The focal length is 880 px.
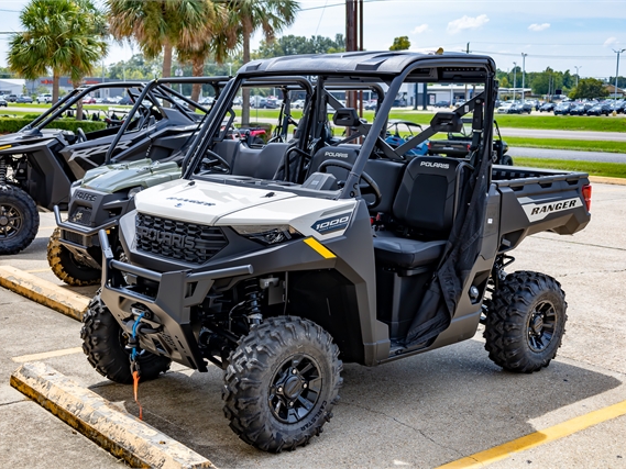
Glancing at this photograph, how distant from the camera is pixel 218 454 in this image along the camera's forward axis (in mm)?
4834

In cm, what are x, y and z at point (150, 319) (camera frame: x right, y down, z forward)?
(-91, 48, 491)

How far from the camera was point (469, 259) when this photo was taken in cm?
577

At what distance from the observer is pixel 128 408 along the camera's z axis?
218 inches

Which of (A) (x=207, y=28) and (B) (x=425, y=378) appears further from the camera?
(A) (x=207, y=28)

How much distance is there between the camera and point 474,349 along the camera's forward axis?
7017mm

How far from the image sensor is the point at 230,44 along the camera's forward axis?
32.1 metres

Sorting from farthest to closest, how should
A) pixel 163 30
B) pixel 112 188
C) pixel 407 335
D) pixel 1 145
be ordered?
pixel 163 30 > pixel 1 145 > pixel 112 188 > pixel 407 335

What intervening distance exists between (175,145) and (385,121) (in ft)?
16.9

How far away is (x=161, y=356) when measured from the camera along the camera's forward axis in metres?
5.75

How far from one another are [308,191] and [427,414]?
1631 mm

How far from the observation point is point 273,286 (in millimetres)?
5022

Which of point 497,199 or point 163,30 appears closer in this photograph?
point 497,199

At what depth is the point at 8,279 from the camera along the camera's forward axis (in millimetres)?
8885

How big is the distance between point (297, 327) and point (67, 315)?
3.76 metres

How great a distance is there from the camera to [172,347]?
5.00m

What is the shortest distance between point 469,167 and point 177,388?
248 centimetres

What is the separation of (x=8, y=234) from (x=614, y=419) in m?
8.02

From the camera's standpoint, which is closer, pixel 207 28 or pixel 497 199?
pixel 497 199

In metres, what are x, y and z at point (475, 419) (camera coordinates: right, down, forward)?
(1.01, 1.15, 5.45)

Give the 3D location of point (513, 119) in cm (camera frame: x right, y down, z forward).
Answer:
(1333, -769, 5831)

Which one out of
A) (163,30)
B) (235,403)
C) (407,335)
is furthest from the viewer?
(163,30)

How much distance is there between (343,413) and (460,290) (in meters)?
1.10
